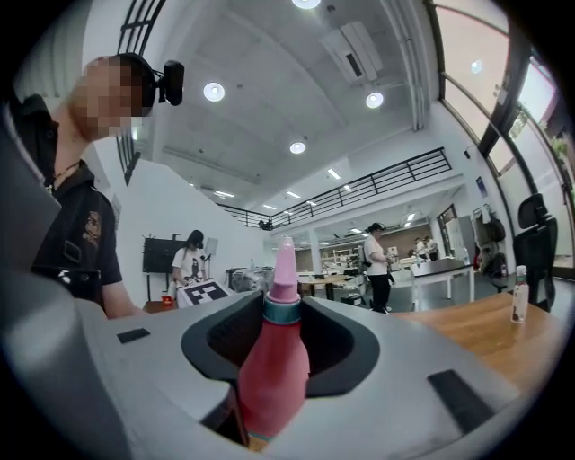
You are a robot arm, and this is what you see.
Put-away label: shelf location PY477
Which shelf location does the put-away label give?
PY477

Is it point (293, 312) or point (178, 267) that's farther from the camera?
point (178, 267)

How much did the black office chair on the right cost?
Can't tell from the photo

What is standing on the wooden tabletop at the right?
A small bottle

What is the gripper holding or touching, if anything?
It has a pinkish-red bottle with a pointed pink nozzle between its dark jaws.

